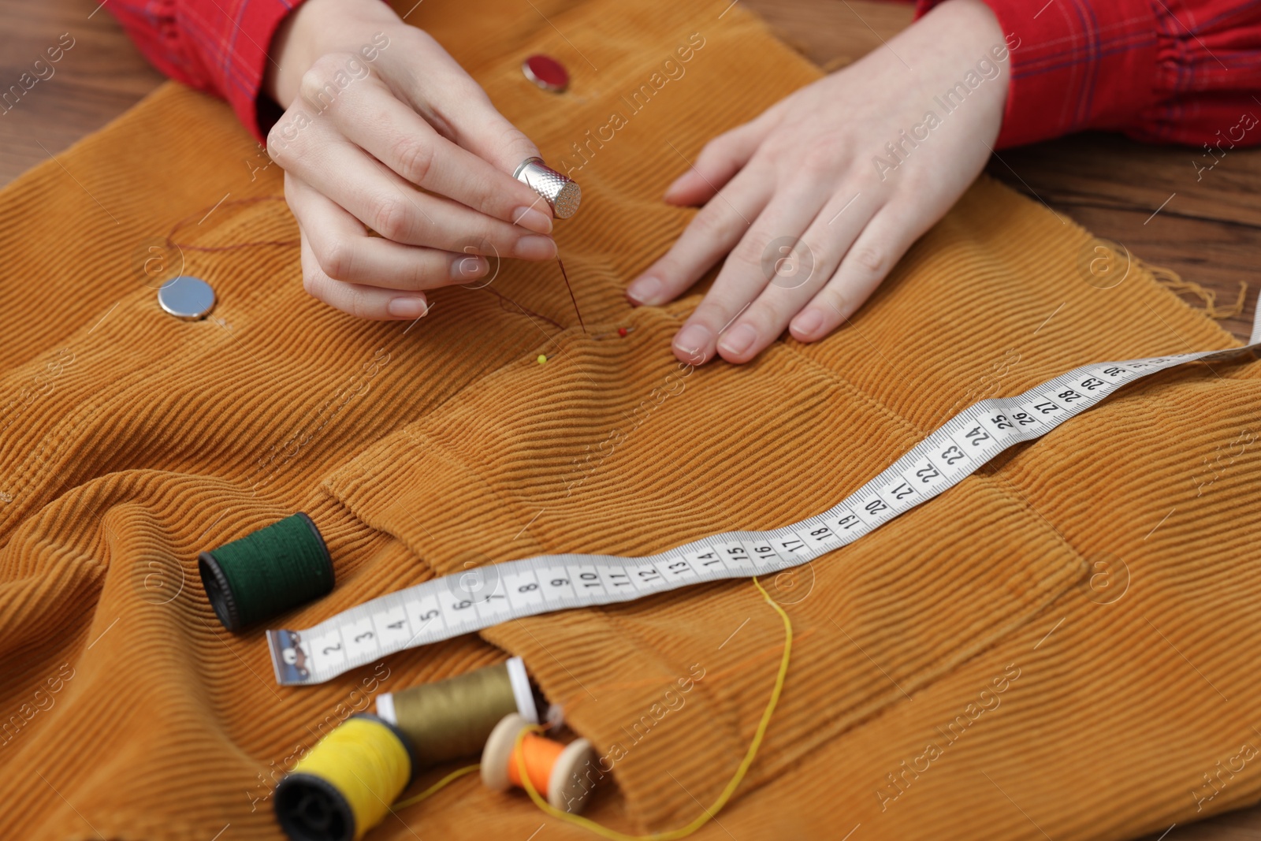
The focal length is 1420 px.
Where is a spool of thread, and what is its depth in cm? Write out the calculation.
Location: (460, 710)
Edge pixels: (399, 727), (536, 687)
Size in pixels = √((536 - 399)² + (727 - 687)²) = 143 px
Physical size ≈ 4.2 cm
Depth = focal length · physical size / size in pixels = 1420 · 4.2 / 143 = 41.7 cm
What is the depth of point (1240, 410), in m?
0.482
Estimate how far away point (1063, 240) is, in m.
0.583
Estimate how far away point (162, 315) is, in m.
0.521
